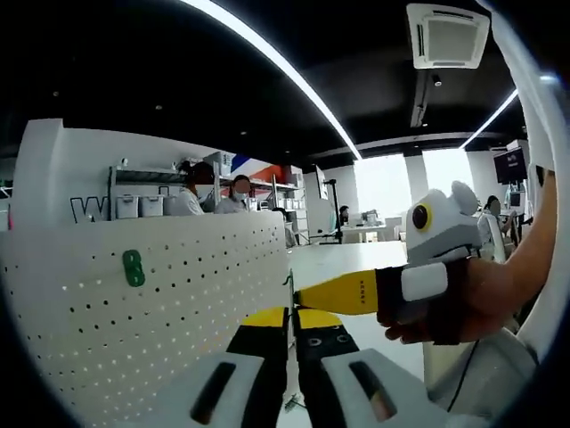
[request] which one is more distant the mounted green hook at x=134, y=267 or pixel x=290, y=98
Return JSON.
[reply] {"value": "pixel x=290, y=98"}
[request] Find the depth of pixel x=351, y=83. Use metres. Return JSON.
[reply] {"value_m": 2.317}
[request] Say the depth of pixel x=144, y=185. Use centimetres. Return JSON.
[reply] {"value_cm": 208.6}
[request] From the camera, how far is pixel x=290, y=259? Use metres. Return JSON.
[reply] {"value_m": 1.551}
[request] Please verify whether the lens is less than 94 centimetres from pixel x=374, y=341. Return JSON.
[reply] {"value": true}
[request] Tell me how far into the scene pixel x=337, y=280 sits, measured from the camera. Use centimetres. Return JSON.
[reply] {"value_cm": 10.2}
